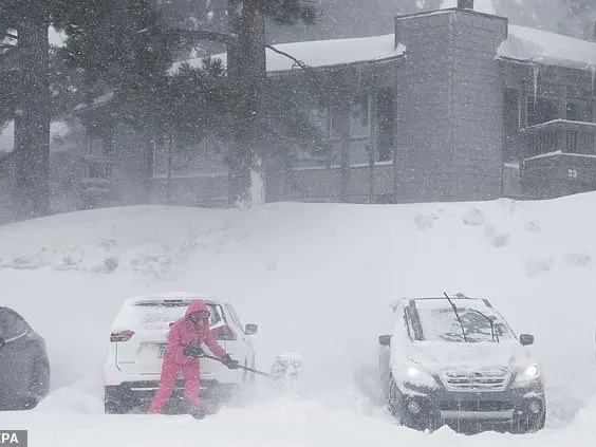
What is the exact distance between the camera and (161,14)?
3489 centimetres

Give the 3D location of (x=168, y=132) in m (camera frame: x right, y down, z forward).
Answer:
(-2.52, -1.77, 33.71)

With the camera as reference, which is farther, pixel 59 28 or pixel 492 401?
pixel 59 28

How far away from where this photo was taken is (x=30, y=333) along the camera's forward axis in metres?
22.4

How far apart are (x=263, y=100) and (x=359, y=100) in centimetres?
1333

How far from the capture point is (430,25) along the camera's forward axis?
47102 mm

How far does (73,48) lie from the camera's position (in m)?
32.8

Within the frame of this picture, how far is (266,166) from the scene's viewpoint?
43.1 metres

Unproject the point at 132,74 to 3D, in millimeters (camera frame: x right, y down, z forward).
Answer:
(-3104, -2797, 32459)

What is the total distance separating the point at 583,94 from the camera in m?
51.8

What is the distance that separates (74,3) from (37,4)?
1.05m

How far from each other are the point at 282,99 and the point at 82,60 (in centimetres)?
931

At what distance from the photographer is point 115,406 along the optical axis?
18263 millimetres

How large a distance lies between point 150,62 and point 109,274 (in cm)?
427

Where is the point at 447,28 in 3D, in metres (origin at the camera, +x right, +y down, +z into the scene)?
(4.04, -5.28, 46.66)

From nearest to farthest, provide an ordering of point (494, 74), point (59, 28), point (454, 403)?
point (454, 403) < point (59, 28) < point (494, 74)

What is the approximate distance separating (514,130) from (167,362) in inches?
1330

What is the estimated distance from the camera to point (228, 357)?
60.2ft

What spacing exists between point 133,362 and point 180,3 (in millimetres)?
55116

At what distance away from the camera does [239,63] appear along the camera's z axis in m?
38.9

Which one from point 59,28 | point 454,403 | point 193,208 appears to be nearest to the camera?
point 454,403

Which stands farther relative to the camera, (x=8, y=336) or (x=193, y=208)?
(x=193, y=208)

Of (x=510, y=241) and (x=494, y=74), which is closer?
(x=510, y=241)
